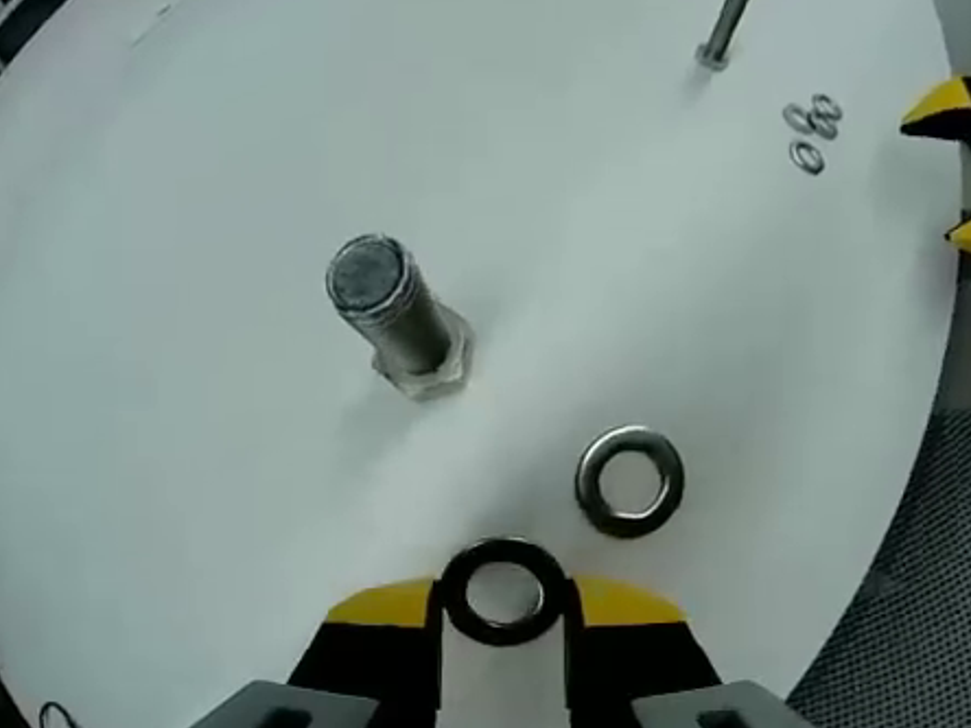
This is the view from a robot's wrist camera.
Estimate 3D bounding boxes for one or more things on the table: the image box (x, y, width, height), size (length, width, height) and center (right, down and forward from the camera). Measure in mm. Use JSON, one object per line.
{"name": "large metal bolt", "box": [326, 234, 144, 164], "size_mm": [24, 23, 69], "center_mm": [-19, -7, 122]}

